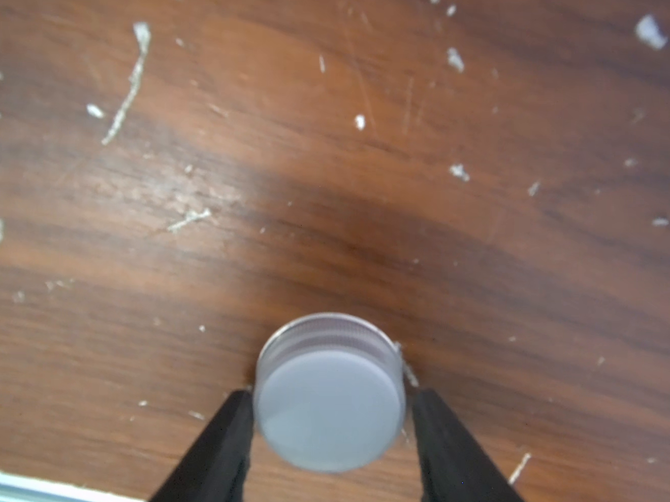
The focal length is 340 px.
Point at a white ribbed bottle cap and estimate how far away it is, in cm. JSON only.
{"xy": [327, 369], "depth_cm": 8.4}
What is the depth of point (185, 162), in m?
0.081
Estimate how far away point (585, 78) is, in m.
0.076
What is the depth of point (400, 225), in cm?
8.6
